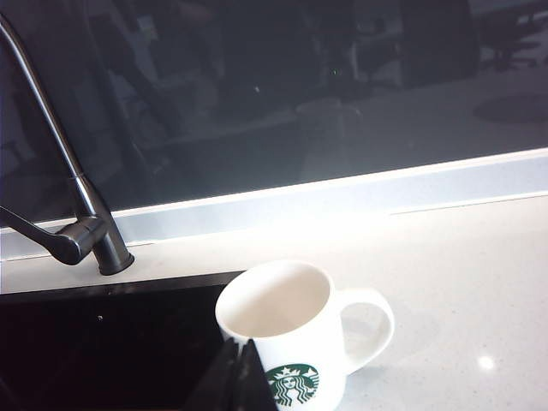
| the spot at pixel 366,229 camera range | 49.9 centimeters |
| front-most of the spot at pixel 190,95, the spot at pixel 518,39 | the spot at pixel 518,39 |
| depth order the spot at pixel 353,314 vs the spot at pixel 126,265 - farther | the spot at pixel 126,265 |
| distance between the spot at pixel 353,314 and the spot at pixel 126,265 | 33.9 centimeters |
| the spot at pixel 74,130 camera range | 54.9 centimeters |
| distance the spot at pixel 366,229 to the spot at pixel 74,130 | 42.4 centimeters |
